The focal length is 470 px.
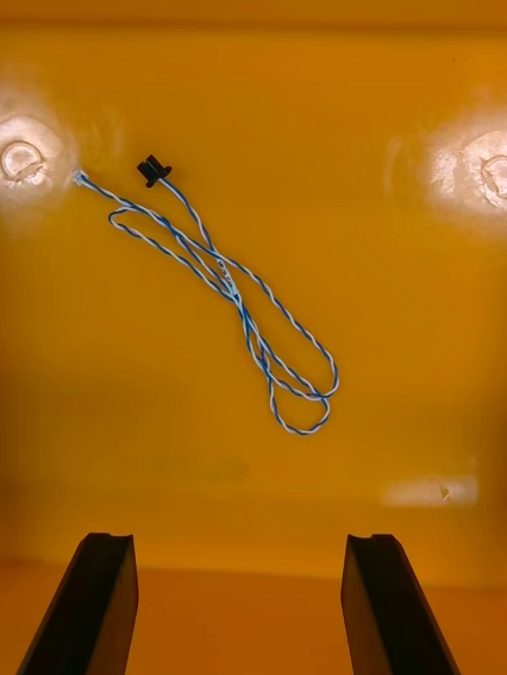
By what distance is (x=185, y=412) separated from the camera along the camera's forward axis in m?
0.23

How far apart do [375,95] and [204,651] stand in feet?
0.85

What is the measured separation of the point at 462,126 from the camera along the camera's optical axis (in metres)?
0.19

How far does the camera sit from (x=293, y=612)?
0.24 metres

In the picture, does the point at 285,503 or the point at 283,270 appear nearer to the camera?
the point at 283,270

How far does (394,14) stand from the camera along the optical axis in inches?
6.99

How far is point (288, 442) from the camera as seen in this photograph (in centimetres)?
23.6

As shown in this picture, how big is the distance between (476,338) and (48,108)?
0.22 meters

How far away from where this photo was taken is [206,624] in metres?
0.23

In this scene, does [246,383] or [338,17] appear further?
[246,383]

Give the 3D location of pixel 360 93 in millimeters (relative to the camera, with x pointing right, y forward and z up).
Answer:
(44, 190, 101)

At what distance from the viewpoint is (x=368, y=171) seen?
0.653ft

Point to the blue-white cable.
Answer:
(221, 279)

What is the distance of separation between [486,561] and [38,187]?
0.29 metres

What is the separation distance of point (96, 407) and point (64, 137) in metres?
0.13

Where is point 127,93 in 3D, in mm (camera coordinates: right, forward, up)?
(-53, 192, 103)

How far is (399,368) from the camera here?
0.735 feet

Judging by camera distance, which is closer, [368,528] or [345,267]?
[345,267]
